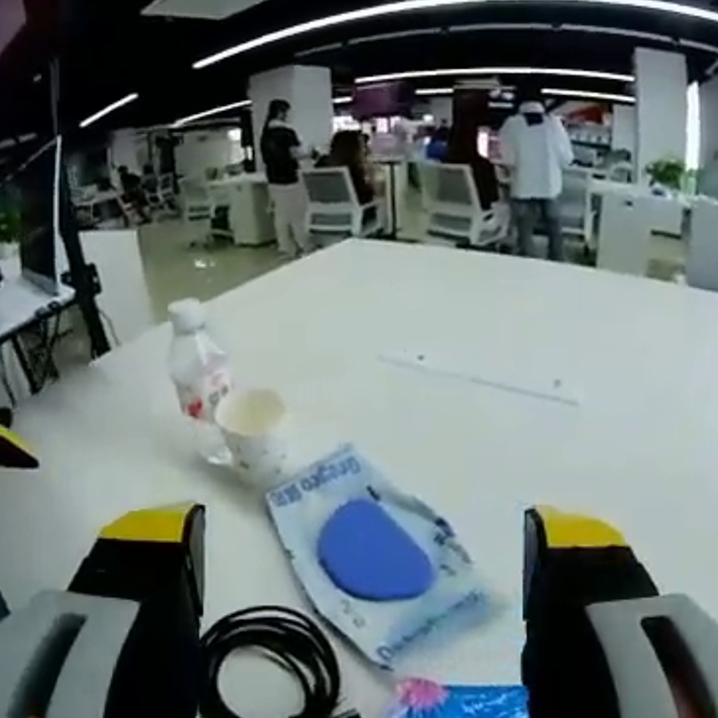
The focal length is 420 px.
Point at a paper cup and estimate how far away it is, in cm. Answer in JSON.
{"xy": [251, 419], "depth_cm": 36.8}
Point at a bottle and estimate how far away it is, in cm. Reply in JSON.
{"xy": [198, 361], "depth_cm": 36.9}
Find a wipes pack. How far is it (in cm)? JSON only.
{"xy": [383, 567], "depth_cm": 28.8}
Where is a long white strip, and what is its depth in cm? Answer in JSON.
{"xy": [387, 10], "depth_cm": 342.1}
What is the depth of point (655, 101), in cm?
359.3
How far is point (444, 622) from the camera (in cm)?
23.3
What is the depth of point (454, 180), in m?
2.536
